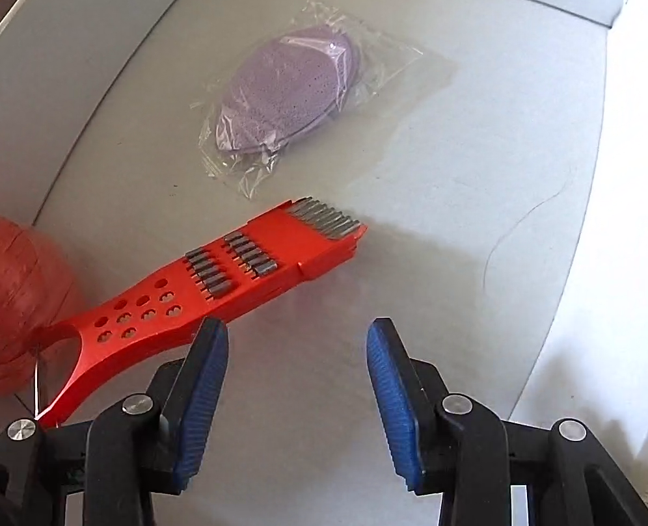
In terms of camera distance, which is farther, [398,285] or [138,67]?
[138,67]

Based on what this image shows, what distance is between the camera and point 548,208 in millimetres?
168

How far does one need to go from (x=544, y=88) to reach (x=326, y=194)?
5.22 inches

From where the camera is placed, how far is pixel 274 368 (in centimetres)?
18.2

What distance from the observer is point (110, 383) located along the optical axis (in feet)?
0.638

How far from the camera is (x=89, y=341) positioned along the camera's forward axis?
0.132m

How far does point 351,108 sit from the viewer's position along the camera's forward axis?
19.8 cm

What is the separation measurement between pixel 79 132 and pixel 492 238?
26.1 cm

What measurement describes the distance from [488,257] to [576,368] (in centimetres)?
6.6

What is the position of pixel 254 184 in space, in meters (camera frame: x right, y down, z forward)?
(-0.036, -0.040, 0.200)

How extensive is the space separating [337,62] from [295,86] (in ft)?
0.087

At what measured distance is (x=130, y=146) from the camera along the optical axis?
0.729ft

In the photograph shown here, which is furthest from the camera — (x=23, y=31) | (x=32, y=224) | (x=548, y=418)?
(x=32, y=224)

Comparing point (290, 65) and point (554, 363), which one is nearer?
point (554, 363)

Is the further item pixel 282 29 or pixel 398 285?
pixel 282 29

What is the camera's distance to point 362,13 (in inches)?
8.20

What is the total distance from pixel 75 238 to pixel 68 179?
45 mm

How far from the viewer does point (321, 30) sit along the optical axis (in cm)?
20.3

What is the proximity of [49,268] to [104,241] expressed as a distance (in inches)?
2.06

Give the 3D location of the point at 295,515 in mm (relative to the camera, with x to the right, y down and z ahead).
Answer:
(-11, 122, 166)

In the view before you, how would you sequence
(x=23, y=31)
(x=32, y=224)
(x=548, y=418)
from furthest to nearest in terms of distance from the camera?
1. (x=32, y=224)
2. (x=23, y=31)
3. (x=548, y=418)

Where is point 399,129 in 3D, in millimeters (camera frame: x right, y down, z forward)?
(38, -66, 191)

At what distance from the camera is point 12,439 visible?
59 millimetres
